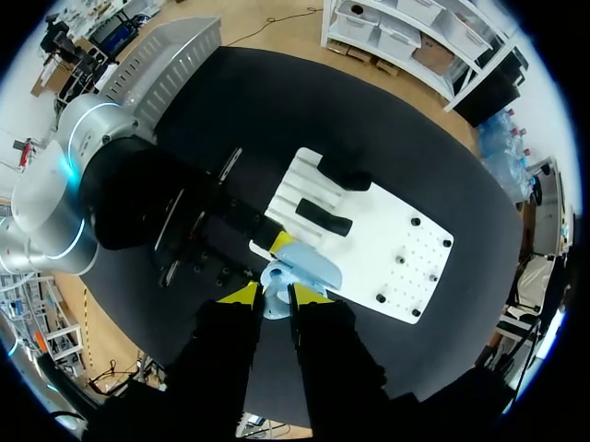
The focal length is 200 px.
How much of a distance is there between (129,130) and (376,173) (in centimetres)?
30.4

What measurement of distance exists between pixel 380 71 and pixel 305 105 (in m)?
1.42

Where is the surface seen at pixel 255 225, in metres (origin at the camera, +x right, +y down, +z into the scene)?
(-0.019, 0.007, 0.136)

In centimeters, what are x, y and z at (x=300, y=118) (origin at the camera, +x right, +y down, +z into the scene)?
(2.5, -14.6, 26.8)

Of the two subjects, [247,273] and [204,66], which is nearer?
[247,273]

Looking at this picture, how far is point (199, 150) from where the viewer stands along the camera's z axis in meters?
0.27

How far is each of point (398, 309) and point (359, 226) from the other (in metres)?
0.15

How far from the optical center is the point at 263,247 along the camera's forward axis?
0.443 ft

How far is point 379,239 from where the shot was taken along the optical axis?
241 millimetres

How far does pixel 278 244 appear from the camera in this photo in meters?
0.13

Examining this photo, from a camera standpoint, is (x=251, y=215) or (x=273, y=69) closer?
(x=251, y=215)

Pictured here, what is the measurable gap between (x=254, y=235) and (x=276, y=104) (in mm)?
233

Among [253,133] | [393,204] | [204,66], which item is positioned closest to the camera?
[393,204]

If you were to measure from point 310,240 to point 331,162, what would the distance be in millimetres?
102

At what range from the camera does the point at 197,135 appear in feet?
0.91

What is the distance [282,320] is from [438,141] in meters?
0.40

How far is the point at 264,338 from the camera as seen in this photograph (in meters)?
0.25

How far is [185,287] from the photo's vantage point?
0.844ft

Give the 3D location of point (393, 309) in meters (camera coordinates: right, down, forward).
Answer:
(0.163, 0.141, 0.231)

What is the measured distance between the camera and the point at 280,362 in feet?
0.80

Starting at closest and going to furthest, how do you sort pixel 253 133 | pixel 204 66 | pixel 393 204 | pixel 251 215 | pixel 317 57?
pixel 251 215, pixel 393 204, pixel 253 133, pixel 204 66, pixel 317 57

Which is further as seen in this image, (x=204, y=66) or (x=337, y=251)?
(x=204, y=66)

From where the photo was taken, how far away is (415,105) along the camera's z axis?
40.11 inches
